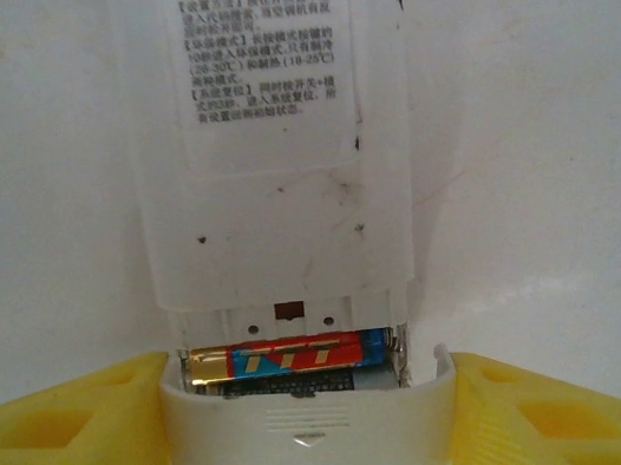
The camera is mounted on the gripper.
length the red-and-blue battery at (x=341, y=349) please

About 1.6 inches.

